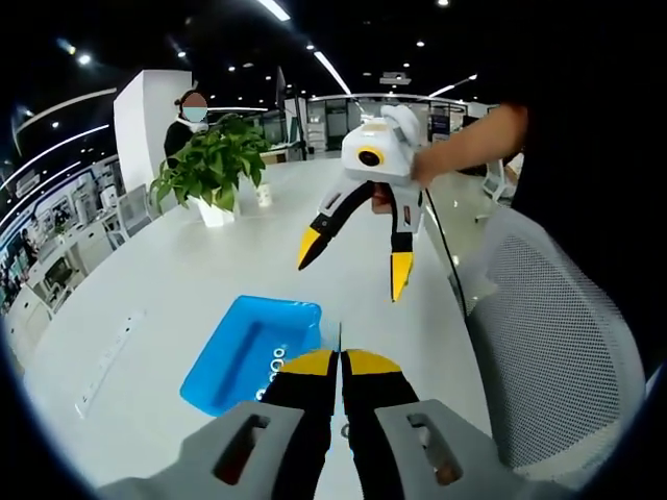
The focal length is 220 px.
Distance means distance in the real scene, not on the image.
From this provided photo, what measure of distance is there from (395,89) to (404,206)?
6387mm

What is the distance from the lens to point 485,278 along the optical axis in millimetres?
295

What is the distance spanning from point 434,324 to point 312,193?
2.259 feet

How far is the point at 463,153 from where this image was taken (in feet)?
0.839

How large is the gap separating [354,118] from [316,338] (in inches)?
249.72

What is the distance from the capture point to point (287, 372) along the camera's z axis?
79 mm

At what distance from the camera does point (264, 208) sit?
0.729 metres

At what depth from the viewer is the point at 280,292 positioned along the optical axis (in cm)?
36.3

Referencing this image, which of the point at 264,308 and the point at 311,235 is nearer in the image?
the point at 311,235

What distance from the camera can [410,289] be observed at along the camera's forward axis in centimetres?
34.4

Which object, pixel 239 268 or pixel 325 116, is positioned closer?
pixel 239 268

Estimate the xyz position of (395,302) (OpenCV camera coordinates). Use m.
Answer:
(0.089, 0.080, 0.322)

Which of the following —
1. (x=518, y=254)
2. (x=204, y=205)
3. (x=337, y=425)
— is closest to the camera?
(x=337, y=425)

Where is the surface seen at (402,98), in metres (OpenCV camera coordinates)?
(1.799, -4.173, 4.786)

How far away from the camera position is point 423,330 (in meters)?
0.270

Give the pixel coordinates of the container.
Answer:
(233, 354)

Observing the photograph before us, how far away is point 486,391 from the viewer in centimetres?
19.7

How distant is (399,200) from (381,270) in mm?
188
